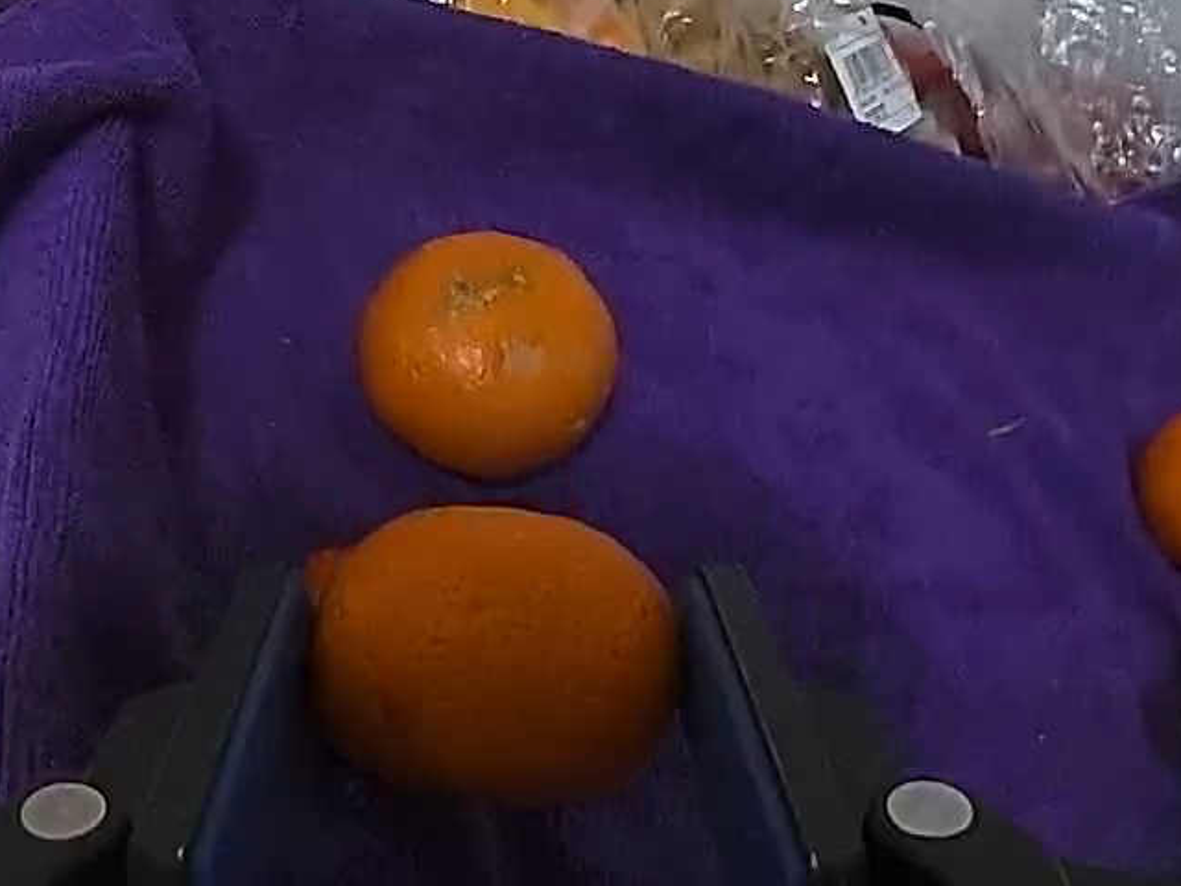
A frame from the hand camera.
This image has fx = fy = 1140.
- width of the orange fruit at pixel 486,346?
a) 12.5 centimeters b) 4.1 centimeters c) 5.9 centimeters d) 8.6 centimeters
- b) 4.1 centimeters
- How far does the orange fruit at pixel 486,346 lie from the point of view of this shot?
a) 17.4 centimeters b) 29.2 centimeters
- a) 17.4 centimeters
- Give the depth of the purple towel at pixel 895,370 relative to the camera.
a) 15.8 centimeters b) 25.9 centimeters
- b) 25.9 centimeters
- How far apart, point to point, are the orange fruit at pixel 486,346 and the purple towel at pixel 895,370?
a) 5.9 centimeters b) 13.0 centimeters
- b) 13.0 centimeters
